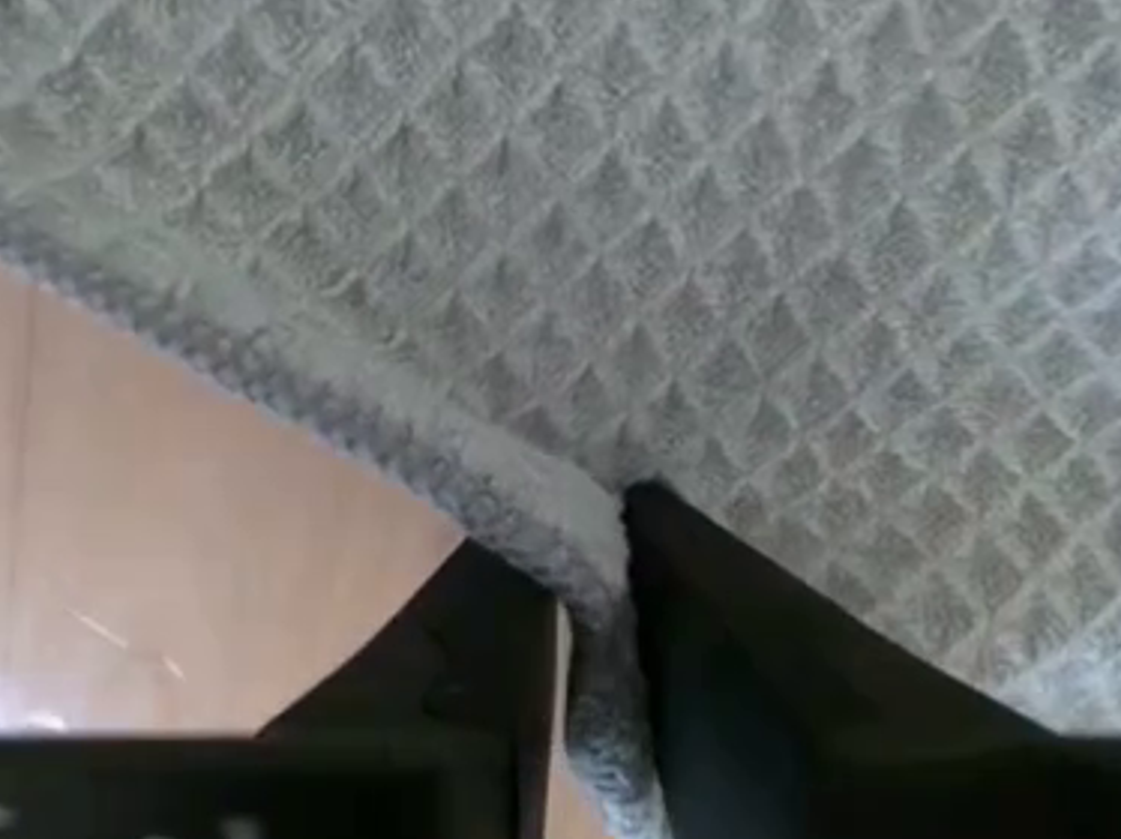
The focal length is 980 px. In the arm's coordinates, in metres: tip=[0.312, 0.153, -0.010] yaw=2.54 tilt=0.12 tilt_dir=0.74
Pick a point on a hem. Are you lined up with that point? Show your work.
Hem: pixel (514, 504)
Going straight down, the gripper lands at: (612, 532)
Gap right in the image ≈ -0.011 m
Gap up in the image ≈ 0.012 m
Image right, in the arm's axes = (cos(yaw), sin(yaw)) = (cos(2.54), sin(2.54)) = (-0.824, 0.566)
Image up, in the arm's axes = (-sin(yaw), cos(yaw)) = (-0.566, -0.824)
Move = gap right × image right + gap up × image up = -0.011 × (-0.824, 0.566) + 0.012 × (-0.566, -0.824) = (0.002, -0.016) m
New position = tip + move = (0.312, 0.153) + (0.002, -0.016) = (0.314, 0.137) m
Length of the move = √(0.002² + (-0.016)²) = 0.016 m
Lined up (within 0.02 m)? 0.016 < 0.02, so yes
